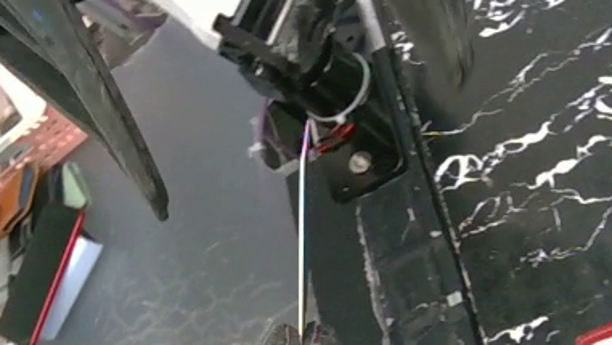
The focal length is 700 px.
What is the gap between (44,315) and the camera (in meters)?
0.726

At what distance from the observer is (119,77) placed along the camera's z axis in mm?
872

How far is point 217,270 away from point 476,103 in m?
0.274

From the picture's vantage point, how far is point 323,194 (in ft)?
1.943

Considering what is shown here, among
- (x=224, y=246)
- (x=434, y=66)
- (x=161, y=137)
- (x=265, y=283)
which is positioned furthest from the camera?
(x=161, y=137)

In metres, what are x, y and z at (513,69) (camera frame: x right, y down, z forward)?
(0.155, -0.076, 0.524)

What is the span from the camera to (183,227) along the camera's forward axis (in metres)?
0.689

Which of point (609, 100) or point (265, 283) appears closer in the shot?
point (609, 100)

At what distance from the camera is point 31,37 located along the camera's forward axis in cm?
16.6

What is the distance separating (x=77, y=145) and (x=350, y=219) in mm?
437

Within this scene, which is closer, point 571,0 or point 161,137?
point 571,0

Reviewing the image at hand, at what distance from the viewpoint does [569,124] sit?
47.8 centimetres

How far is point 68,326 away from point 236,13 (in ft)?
1.396

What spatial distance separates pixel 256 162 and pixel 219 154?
0.179 feet

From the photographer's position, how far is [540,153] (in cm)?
48.2

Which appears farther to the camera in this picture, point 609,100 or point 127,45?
point 127,45

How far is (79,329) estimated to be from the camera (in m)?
0.732

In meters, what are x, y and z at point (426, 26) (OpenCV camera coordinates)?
(0.031, -0.037, 0.181)

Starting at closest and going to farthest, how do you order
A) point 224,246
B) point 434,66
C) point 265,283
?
point 434,66
point 265,283
point 224,246

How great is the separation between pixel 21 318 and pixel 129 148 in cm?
65.2

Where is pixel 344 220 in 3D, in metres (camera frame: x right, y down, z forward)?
(0.032, 0.040, 0.566)

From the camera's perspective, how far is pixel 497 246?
474 millimetres

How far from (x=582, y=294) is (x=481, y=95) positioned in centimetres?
17.8
